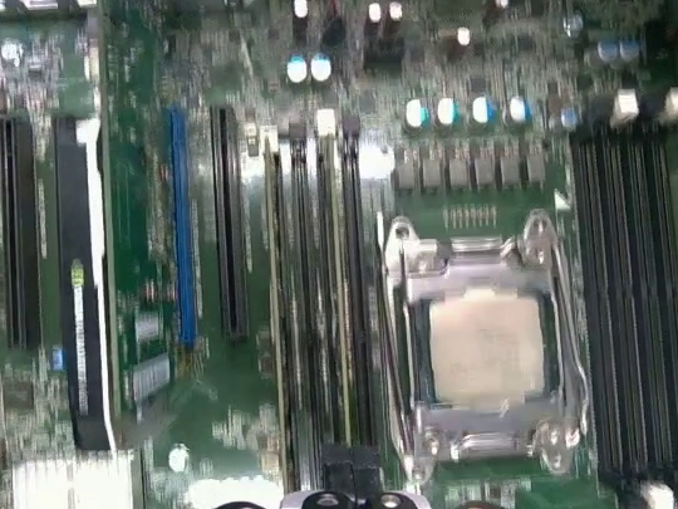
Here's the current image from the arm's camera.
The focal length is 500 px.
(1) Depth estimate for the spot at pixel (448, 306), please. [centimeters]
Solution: It's roughly 19.3 centimeters from the lens.
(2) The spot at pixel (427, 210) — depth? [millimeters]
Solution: It's about 201 millimeters away.
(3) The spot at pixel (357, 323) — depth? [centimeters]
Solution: 19.4 centimeters from the camera.
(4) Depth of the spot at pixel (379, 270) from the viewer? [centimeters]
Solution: Estimated at 19.7 centimeters.
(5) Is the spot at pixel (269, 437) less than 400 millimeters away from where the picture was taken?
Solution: yes
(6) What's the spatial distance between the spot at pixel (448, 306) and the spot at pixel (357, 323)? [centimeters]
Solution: That's roughly 3.6 centimeters.
